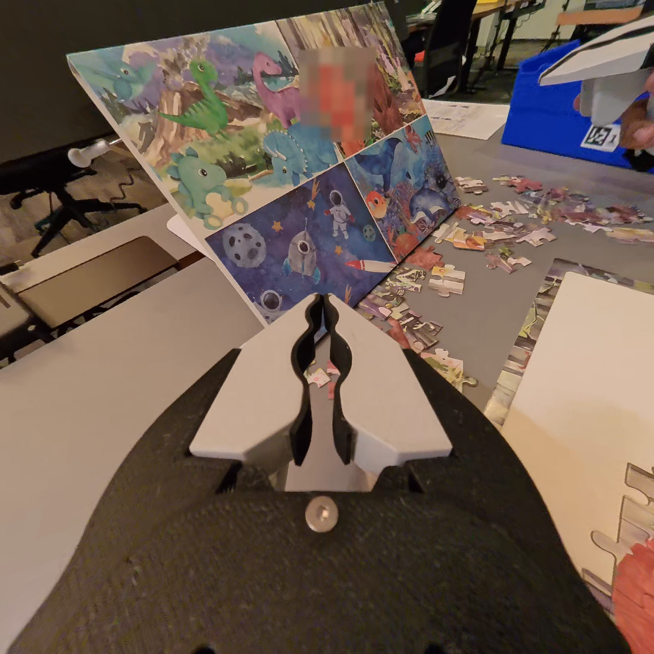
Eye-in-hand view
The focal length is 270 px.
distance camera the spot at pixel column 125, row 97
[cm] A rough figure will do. 16 centimetres
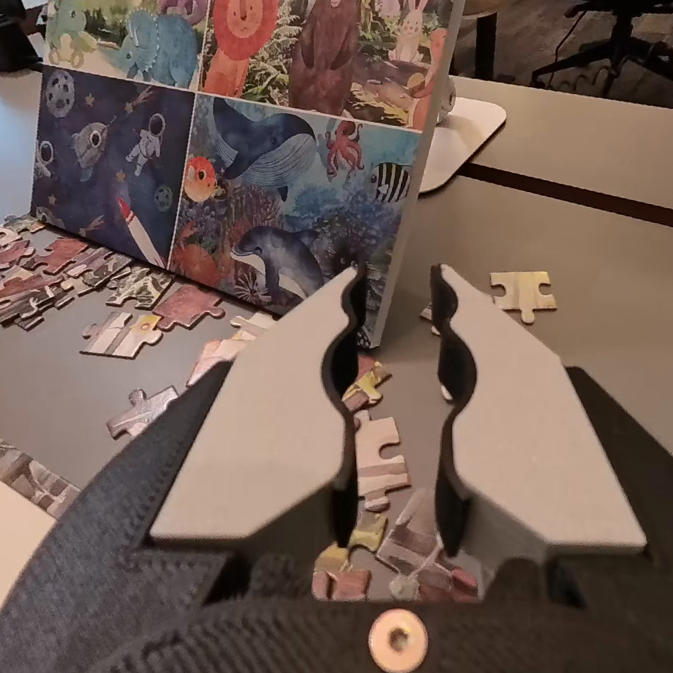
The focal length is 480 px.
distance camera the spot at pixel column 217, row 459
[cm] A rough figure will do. 8 centimetres
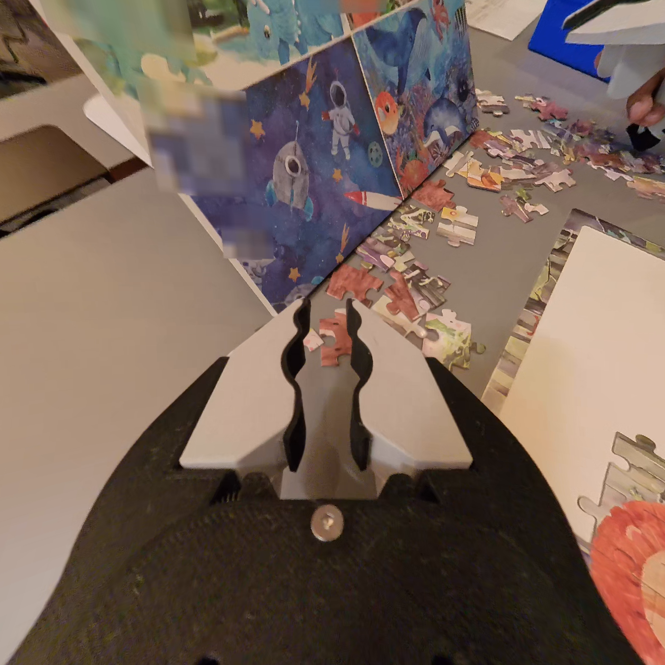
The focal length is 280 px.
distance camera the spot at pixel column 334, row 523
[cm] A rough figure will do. 5 centimetres
